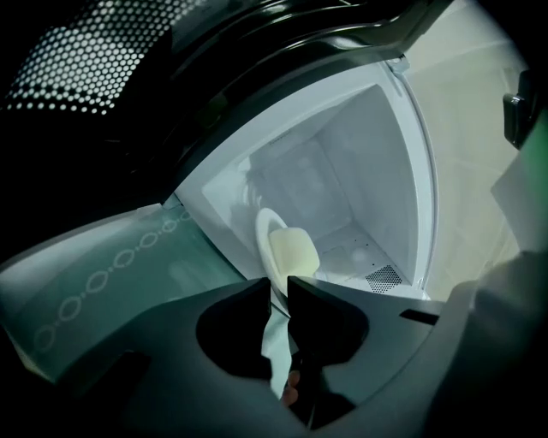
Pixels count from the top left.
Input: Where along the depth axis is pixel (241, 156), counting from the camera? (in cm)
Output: 9.7 cm.
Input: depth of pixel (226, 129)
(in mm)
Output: 70 mm.
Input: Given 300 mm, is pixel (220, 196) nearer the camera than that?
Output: Yes.
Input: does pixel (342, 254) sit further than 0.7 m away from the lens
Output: No.
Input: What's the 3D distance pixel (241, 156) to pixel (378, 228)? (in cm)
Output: 30.7 cm.
